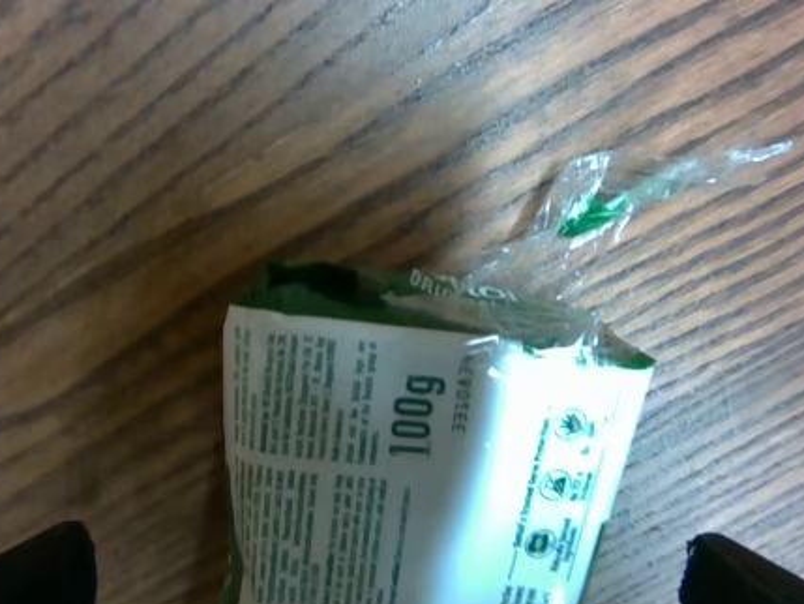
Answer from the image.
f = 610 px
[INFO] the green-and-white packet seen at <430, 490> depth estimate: 7.8cm.
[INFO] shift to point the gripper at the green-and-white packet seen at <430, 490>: Right by 0.6cm, then up by 2.1cm.
